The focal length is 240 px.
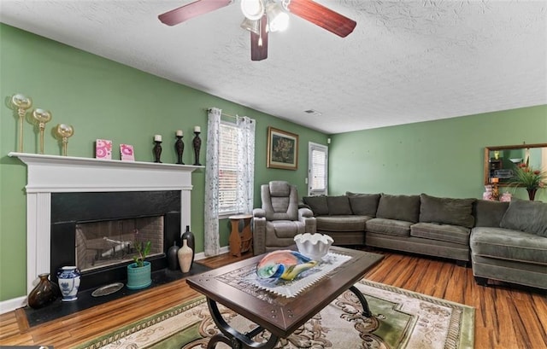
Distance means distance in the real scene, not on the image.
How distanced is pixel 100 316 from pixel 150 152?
1.69 meters

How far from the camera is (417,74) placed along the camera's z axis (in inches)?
109

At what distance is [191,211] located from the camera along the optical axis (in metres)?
3.25

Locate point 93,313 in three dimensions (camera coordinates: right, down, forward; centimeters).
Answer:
(-147, 114, 197)

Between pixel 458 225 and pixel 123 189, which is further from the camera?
pixel 458 225

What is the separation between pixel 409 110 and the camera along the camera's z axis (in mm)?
4105

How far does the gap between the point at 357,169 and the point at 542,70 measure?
329 cm

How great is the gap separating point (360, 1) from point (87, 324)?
10.1ft

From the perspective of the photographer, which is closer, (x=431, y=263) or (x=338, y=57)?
(x=338, y=57)

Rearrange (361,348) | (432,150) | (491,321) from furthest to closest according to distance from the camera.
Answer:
(432,150) > (491,321) > (361,348)

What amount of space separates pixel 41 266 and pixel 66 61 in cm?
189

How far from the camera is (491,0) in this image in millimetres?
1623

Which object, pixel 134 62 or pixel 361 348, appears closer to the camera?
pixel 361 348

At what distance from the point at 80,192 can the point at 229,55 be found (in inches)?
76.9

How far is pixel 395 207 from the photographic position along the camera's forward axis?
4.21m

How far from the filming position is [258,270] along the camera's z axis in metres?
1.52

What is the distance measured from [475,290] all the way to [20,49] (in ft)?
15.9

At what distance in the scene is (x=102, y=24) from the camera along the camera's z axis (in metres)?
1.97

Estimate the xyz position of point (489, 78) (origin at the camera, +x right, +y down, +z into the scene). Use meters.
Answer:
(2.53, -1.12, 2.83)

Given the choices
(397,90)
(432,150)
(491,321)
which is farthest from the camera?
(432,150)

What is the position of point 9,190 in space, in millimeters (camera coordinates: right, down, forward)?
(-2180, 134, 1992)

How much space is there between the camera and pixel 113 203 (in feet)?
8.21

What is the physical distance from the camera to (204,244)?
3.39m
